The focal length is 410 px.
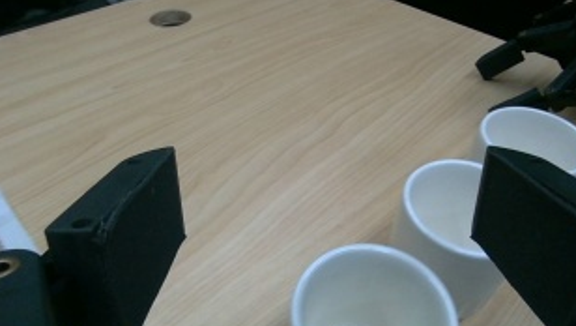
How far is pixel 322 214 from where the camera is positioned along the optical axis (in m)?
0.28

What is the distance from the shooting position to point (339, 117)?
0.36 meters

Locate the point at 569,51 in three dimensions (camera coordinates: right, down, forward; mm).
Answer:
(239, -94, 338)

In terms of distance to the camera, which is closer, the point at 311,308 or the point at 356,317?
the point at 311,308

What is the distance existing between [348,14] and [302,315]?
45.0 centimetres

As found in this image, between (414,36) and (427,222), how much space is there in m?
0.32

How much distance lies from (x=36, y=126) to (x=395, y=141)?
0.991 feet

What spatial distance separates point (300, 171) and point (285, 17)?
0.899 ft

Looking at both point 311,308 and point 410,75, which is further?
point 410,75

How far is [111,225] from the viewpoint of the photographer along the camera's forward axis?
0.07 metres

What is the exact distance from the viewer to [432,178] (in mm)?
211

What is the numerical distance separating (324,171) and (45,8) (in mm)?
2018

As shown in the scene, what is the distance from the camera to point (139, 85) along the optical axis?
1.310 feet

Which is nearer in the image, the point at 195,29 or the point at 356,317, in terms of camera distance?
the point at 356,317

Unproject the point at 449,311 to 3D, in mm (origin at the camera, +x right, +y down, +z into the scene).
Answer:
(64, 59, 154)

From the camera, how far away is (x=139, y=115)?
0.36 m

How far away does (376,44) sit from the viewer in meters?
0.46

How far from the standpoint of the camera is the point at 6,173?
12.22 inches

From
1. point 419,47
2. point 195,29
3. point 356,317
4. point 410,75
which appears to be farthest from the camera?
point 195,29

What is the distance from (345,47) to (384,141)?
16.3cm

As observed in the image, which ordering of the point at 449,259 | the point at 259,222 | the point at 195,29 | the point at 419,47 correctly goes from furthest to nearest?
1. the point at 195,29
2. the point at 419,47
3. the point at 259,222
4. the point at 449,259

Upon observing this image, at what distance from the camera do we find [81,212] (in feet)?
0.25

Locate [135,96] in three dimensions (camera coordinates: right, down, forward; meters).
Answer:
(-0.140, -0.061, 0.385)
